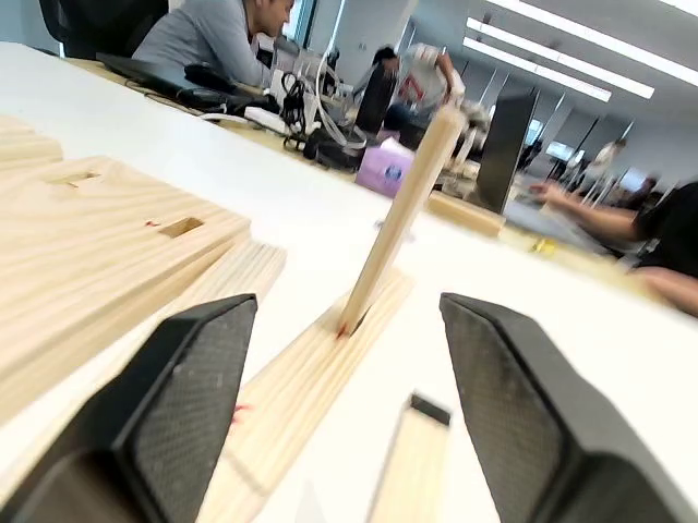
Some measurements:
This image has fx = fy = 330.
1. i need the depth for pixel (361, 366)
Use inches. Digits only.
8.0
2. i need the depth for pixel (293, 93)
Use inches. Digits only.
26.6
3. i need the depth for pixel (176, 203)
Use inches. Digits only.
9.6
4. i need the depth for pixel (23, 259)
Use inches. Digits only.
6.1
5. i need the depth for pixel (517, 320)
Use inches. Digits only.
2.8
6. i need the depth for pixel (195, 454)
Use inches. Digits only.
2.7
